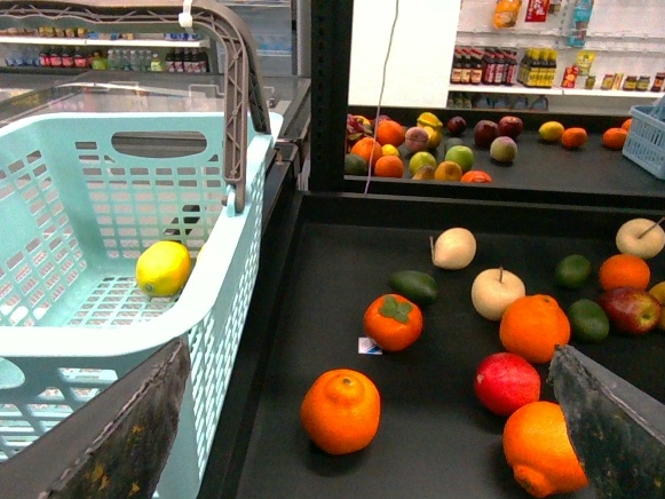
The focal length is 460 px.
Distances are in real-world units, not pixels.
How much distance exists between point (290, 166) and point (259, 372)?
18.71 inches

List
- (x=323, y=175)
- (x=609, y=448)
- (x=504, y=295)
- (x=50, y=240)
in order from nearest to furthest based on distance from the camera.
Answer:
(x=609, y=448), (x=50, y=240), (x=504, y=295), (x=323, y=175)

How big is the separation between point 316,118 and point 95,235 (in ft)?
1.743

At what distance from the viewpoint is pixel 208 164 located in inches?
20.19

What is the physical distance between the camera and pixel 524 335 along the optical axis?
2.065 feet

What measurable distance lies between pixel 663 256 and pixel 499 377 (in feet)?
2.074

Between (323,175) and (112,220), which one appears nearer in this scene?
(112,220)

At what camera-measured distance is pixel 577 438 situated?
3.61 inches

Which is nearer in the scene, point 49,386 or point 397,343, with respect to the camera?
point 49,386

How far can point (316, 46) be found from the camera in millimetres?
870

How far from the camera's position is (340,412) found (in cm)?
48.6

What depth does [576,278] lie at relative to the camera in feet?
2.672

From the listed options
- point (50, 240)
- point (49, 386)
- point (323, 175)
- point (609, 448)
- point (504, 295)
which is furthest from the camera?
point (323, 175)

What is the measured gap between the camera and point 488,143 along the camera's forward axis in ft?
5.003

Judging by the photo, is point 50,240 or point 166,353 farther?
point 50,240

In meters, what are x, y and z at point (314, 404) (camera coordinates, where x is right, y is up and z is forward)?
(-0.020, -0.172, 0.501)

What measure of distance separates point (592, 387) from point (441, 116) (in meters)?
1.728

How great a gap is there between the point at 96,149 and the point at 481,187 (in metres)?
0.816

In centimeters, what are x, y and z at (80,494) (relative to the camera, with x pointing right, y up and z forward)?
(-3.6, -3.5, 6.3)

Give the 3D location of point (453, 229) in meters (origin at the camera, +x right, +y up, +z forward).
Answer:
(0.231, 0.038, 0.873)

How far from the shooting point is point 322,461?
50.8 cm

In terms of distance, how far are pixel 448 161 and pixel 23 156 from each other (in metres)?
0.988

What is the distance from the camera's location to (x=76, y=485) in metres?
0.062
